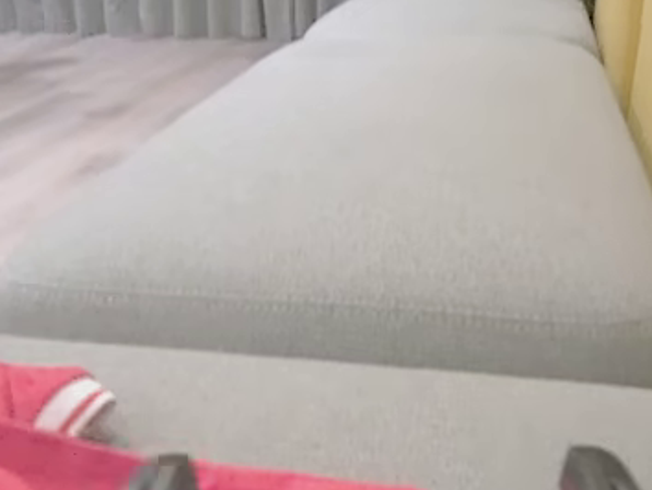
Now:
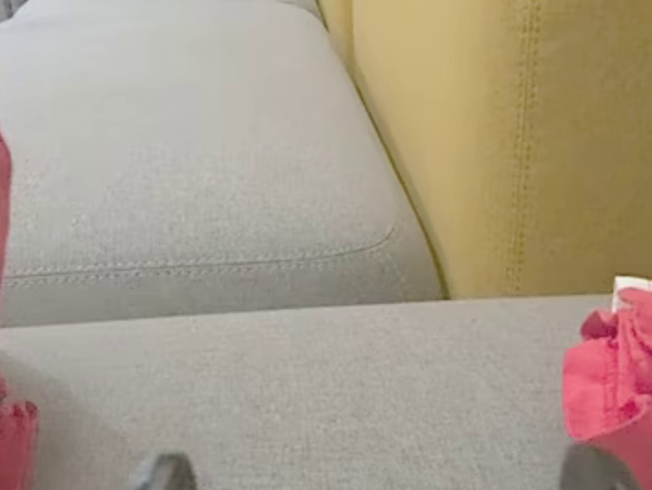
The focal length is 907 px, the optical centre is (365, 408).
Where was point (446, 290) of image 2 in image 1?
out of view
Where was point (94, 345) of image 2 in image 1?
[393, 395]
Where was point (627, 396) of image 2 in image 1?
out of view
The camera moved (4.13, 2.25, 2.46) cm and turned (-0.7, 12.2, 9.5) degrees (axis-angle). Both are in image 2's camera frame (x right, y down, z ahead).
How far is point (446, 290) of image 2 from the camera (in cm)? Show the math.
Same point in image 1: out of view, so can't triangulate
Estimated depth ≈ 68.5 cm
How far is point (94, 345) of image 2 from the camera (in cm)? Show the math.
Same point in image 1: (393, 395)
Lens distortion: small
Without the rotation = (393, 395) rotated by (0.7, -12.2, -9.5) degrees = (195, 395)
Shift in x = 195 - 94 = 101 px
Pixels from centre = 195 - 365 = -170 px
Depth = (focal length × move right - pixels from centre × move ahead) / shift = (907 × 4.13 - (-170) × 2.46) / 101 = (3745.91 - (-418.2)) / 101 = 4164.11 / 101 = 41.2 cm
